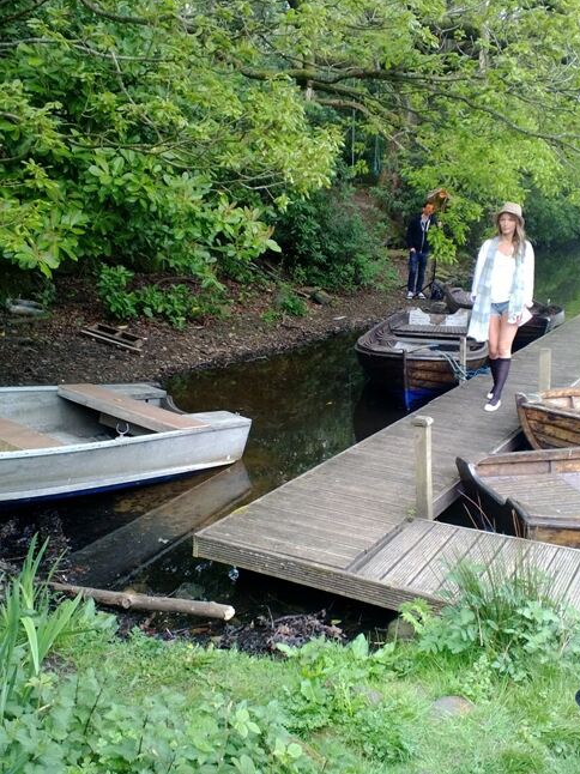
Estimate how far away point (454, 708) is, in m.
3.307
